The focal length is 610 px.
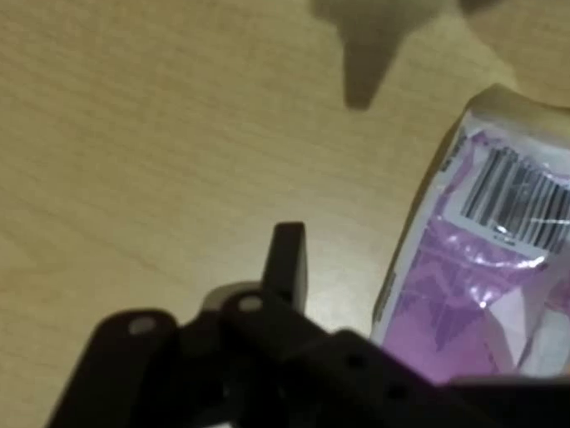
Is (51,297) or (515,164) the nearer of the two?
(515,164)

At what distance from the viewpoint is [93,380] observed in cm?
9.9

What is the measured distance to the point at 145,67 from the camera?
8.30 inches

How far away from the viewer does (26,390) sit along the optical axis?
270 millimetres

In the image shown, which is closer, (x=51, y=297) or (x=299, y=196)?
(x=299, y=196)

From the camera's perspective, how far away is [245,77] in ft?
0.670

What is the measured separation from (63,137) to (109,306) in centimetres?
6.7

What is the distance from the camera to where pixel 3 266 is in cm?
25.1

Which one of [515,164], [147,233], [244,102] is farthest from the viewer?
[147,233]

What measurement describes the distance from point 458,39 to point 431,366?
4.16 inches

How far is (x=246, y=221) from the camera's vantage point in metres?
0.223

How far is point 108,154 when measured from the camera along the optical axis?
22.5 cm

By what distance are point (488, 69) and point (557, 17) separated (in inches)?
1.01

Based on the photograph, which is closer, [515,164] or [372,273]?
[515,164]

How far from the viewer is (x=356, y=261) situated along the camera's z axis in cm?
21.9

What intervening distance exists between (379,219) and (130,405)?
0.134m

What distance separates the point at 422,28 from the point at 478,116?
33 mm

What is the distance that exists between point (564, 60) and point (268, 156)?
10.2 centimetres

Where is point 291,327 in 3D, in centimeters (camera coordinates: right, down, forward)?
(0.1, 2.0, 10.9)

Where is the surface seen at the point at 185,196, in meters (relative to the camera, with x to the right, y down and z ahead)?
(-0.035, -0.006, 0.224)

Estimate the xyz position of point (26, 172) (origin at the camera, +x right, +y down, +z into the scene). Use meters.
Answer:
(-0.093, -0.015, 0.234)

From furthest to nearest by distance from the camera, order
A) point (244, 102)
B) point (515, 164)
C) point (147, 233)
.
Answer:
1. point (147, 233)
2. point (244, 102)
3. point (515, 164)

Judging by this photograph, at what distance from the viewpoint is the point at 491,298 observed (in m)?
0.189
